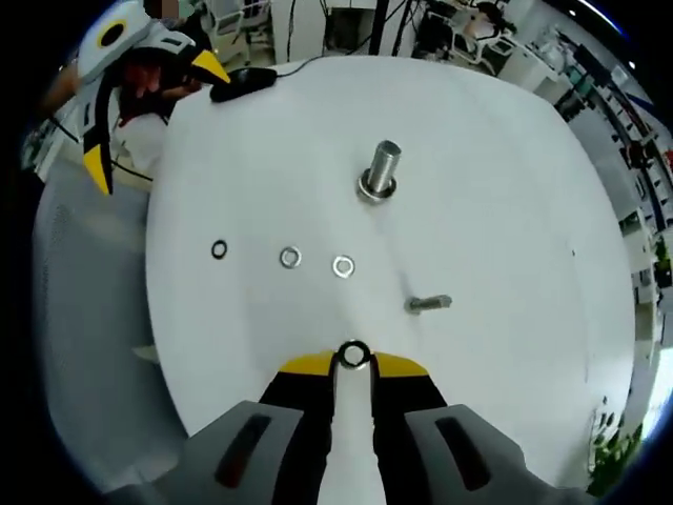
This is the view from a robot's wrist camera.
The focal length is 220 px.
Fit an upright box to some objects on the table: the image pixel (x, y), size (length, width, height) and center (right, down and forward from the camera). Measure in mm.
- small silver bolt: [387, 155]; [19, 17, 68]; [37, -65, 182] mm
- large silver bolt: [414, 305]; [12, 9, 63]; [66, 38, 155] mm
- large silver bolt: [378, 183]; [33, 26, 68]; [36, -64, 181] mm

